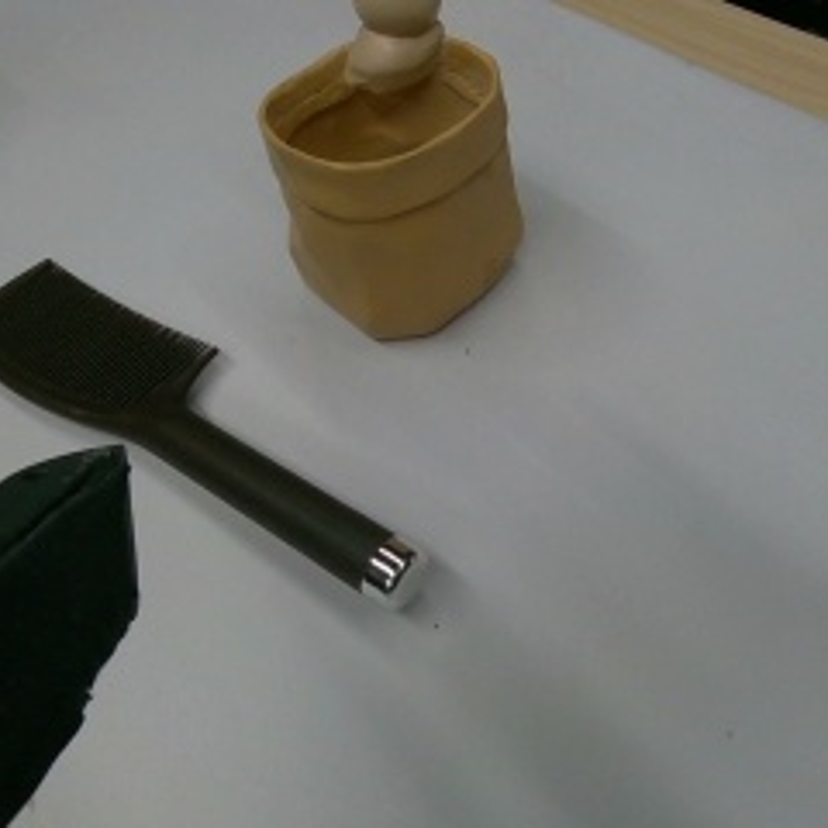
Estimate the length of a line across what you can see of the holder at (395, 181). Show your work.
Actual span ≈ 7.4 cm
Opposite edges: (286, 205), (512, 173)
Span in pixels = sqrt((512 - 286)^2 + (205 - 173)^2) = 228 px
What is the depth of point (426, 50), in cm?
24.1
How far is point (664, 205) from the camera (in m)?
0.302
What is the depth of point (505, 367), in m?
0.262
